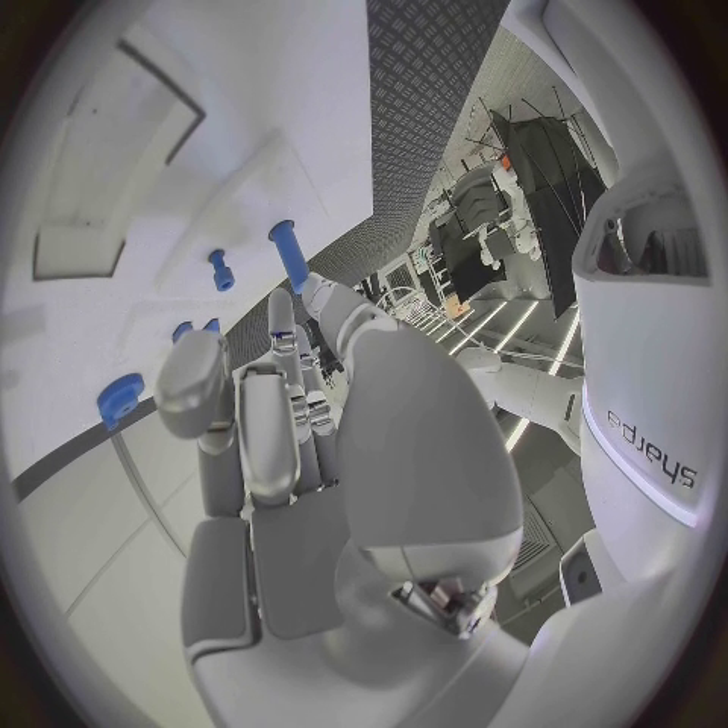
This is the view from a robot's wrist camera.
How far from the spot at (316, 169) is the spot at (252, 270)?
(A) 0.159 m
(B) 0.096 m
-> B
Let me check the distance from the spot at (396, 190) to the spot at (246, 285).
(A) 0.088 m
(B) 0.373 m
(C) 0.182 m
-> C
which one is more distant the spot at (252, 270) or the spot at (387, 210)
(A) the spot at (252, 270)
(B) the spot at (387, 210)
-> B
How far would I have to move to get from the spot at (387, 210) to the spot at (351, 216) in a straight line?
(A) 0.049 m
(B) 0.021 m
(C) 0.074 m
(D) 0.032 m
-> C
